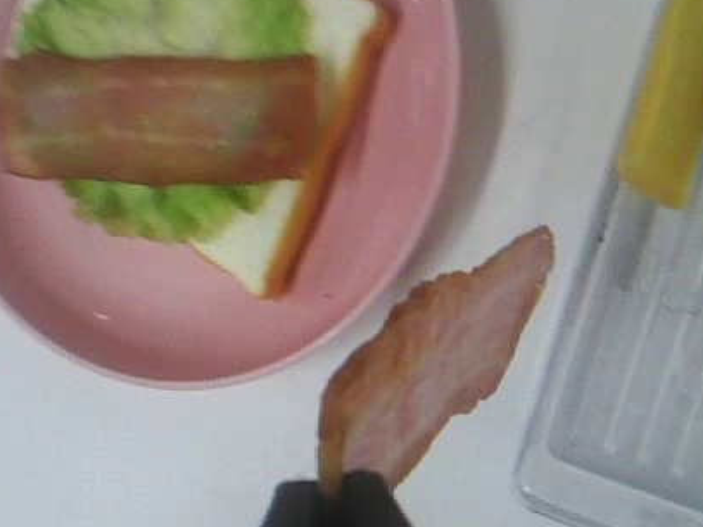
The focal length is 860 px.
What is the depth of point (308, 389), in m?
0.32
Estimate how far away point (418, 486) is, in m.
0.31
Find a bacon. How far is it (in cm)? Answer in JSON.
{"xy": [159, 121], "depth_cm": 30.0}
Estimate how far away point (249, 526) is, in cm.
33.4
